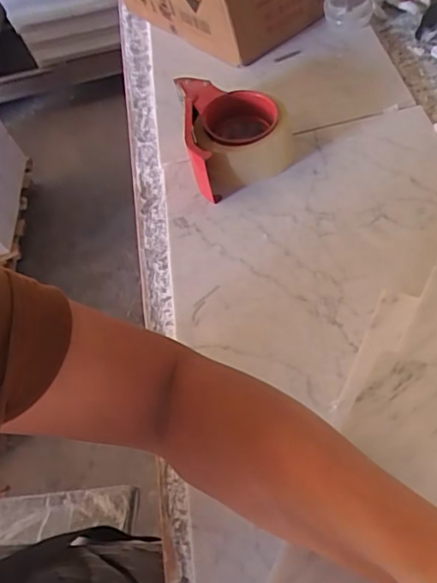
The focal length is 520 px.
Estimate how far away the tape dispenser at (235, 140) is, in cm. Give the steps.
Opposite edges: (180, 77), (217, 202)
Actual span ≈ 14.3 cm
Span in the image = sqrt((217 - 180)^2 + (202 - 77)^2) = 130 px
Depth = focal length * actual span / span in the image = 520 * 14.3 / 130 = 57.2 cm
